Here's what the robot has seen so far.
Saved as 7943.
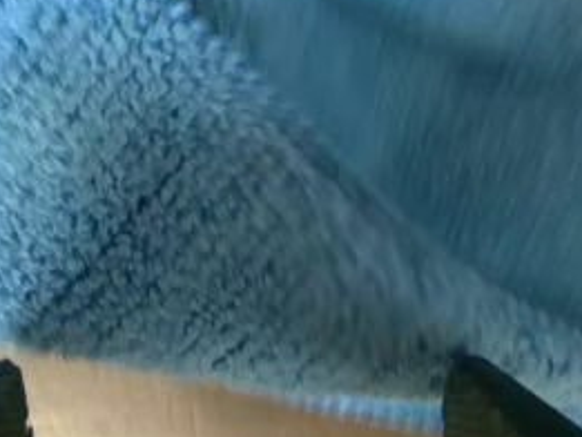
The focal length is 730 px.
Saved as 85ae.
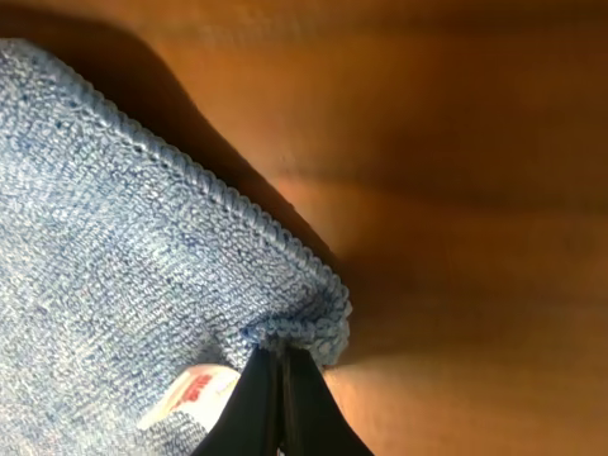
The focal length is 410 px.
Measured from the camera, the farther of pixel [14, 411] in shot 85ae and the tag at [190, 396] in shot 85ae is pixel [14, 411] in shot 85ae.
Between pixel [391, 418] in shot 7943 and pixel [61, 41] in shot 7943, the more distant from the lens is pixel [391, 418] in shot 7943.
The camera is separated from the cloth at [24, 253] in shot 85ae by 0.101 m.
